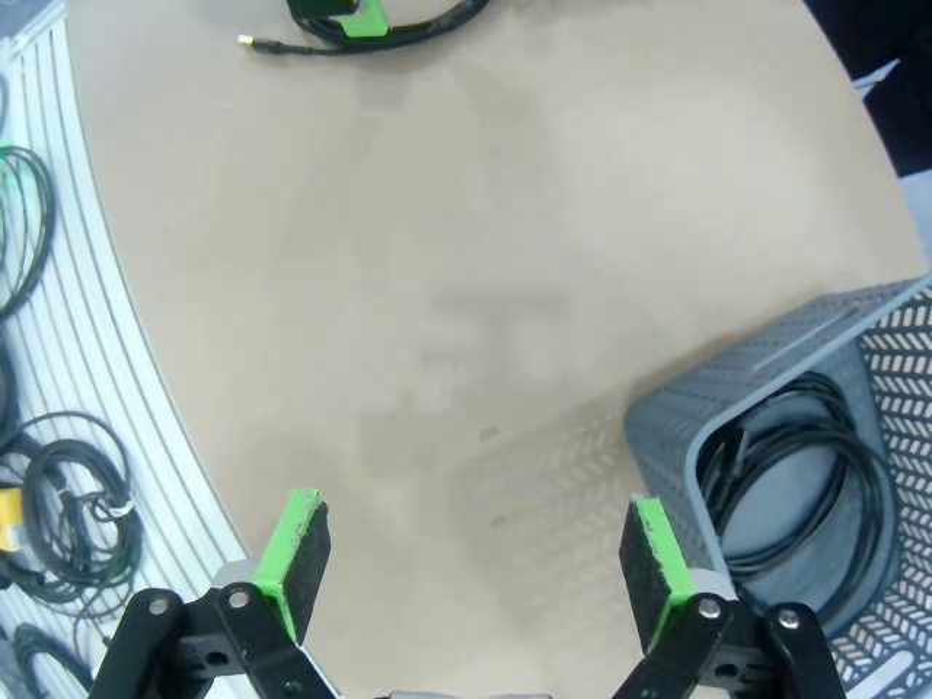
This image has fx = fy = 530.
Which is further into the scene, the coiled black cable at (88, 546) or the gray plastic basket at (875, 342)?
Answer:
The coiled black cable.
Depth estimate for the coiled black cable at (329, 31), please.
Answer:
30.4 centimeters.
